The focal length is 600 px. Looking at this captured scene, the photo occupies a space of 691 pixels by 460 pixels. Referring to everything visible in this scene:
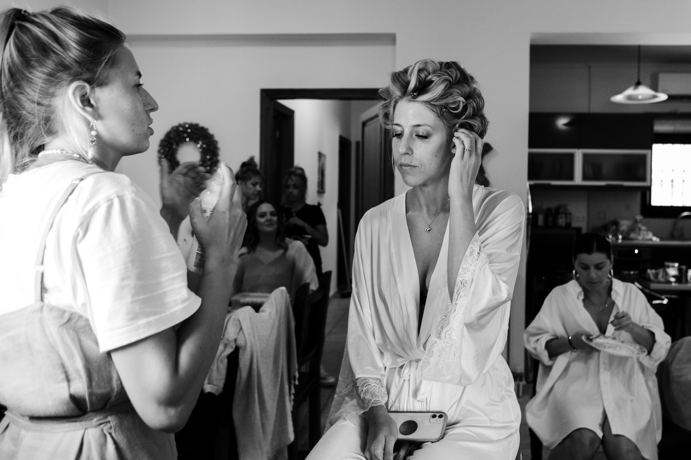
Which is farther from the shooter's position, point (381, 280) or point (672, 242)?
point (672, 242)

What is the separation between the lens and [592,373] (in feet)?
8.24

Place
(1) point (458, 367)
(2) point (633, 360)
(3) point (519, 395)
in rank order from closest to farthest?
1. (1) point (458, 367)
2. (2) point (633, 360)
3. (3) point (519, 395)

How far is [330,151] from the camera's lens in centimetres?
901

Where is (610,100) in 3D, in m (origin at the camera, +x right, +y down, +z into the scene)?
(3.37, -1.65, 7.69)

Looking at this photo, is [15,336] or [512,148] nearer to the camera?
[15,336]

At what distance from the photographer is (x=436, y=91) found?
5.55 ft

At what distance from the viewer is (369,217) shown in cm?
185

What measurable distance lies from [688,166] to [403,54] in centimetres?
521

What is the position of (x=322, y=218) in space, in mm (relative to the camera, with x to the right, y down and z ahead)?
(-189, -98, 5008)

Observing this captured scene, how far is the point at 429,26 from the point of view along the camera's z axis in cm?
471

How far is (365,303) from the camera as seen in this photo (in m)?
1.76

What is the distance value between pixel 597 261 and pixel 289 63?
325 cm

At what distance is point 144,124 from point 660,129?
26.7 feet

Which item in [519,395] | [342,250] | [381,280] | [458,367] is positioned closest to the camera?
[458,367]

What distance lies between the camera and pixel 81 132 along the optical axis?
0.95 meters

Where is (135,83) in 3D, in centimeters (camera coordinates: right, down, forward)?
(-35, -24, 101)

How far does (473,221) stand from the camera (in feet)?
4.98

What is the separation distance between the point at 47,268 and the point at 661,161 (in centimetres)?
851

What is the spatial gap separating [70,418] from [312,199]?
7.15m

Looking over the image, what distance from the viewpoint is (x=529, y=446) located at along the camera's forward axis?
3.37 metres

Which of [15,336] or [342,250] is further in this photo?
[342,250]

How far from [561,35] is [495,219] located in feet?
11.7
